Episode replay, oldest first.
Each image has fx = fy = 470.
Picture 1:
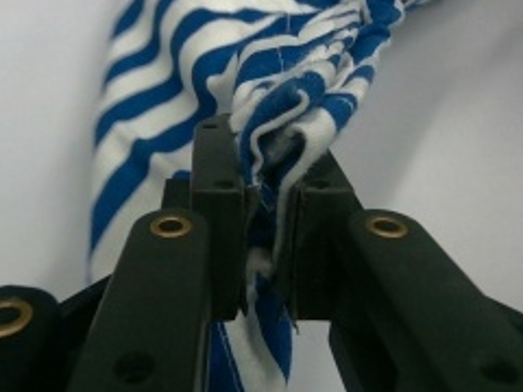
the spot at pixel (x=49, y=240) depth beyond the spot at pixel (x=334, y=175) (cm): 5.8
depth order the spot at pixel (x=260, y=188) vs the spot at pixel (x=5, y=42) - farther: spot at pixel (x=5, y=42)
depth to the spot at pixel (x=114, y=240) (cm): 14.5
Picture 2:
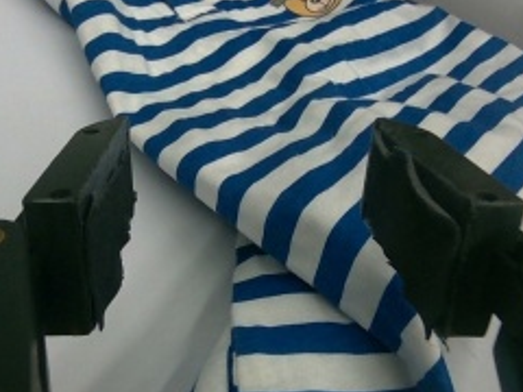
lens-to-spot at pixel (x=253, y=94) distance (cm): 21.2
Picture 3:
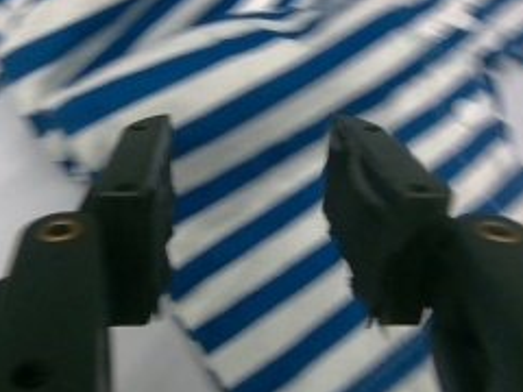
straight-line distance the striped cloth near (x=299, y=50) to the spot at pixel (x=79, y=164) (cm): 8.6
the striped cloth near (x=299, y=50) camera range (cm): 16.8
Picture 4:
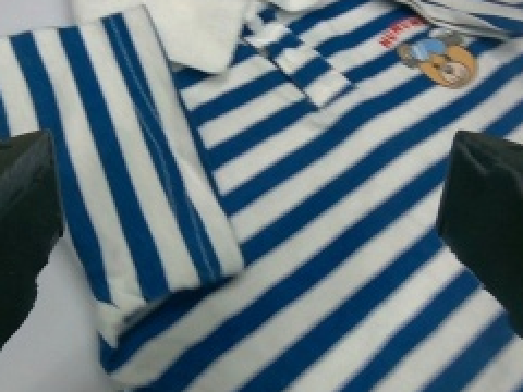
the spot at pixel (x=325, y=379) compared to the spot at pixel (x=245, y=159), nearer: spot at pixel (x=325, y=379)
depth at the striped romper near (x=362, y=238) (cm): 18.2
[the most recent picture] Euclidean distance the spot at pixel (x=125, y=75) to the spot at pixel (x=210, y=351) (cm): 10.9
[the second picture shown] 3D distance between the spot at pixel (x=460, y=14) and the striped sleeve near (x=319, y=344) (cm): 29.6
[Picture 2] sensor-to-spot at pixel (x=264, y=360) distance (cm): 14.6
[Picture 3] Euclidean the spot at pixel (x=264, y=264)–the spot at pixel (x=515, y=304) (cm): 9.5
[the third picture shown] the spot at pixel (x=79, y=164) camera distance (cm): 15.3
